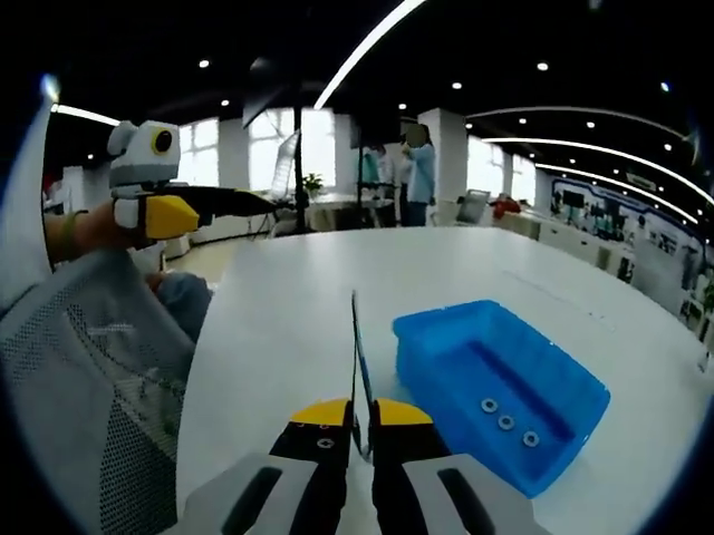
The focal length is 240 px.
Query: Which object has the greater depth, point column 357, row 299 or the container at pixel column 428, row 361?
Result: point column 357, row 299
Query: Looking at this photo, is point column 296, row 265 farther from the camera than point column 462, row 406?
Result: yes
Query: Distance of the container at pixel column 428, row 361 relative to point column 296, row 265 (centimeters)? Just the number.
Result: 37.0
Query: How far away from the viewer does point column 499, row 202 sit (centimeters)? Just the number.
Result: 254.9
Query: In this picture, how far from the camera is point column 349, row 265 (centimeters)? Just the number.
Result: 46.0
